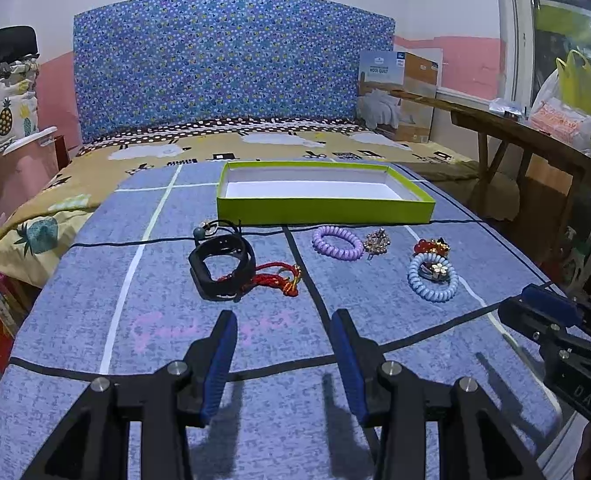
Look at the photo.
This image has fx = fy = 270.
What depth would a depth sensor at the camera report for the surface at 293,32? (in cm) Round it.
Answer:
120 cm
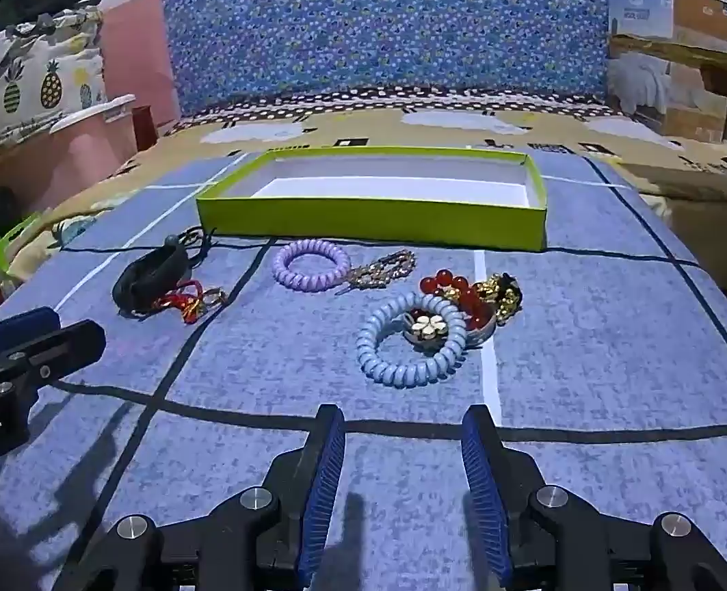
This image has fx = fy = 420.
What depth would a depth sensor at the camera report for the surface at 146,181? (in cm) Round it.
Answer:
76 cm
